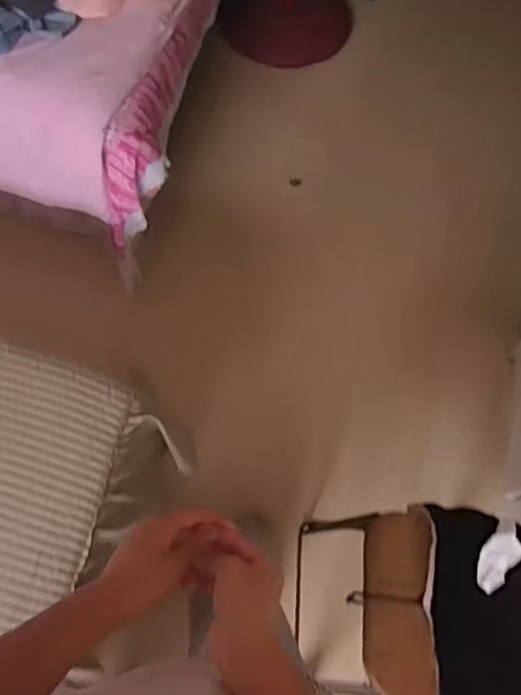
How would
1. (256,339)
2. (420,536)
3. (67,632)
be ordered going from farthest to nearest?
(256,339)
(420,536)
(67,632)

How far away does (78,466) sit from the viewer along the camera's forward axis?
97.6cm

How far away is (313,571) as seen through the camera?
4.585ft

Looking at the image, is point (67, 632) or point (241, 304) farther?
point (241, 304)

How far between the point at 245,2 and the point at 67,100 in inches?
41.71

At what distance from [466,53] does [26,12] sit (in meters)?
1.513

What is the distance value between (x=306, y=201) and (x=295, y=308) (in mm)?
387

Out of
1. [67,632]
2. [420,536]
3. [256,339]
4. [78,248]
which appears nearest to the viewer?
[67,632]

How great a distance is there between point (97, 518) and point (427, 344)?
1.367m

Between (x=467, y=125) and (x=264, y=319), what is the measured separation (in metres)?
0.943

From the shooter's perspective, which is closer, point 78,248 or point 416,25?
point 78,248

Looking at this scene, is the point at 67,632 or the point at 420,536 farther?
the point at 420,536

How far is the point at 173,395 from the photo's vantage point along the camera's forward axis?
1984 mm

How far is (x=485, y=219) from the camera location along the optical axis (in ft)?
6.932

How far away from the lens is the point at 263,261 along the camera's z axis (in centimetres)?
218.6

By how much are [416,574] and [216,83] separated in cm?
174.3

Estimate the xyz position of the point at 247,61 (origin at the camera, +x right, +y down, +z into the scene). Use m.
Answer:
(-0.054, -1.006, 2.139)

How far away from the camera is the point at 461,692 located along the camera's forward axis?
0.955m

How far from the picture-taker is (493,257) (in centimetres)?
208.4

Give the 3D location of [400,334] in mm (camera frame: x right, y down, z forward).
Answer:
(452, -44, 2093)

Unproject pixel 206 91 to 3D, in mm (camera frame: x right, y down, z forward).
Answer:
(-196, -894, 2103)

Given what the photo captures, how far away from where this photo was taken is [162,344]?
2.039 metres

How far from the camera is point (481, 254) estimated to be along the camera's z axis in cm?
210.0
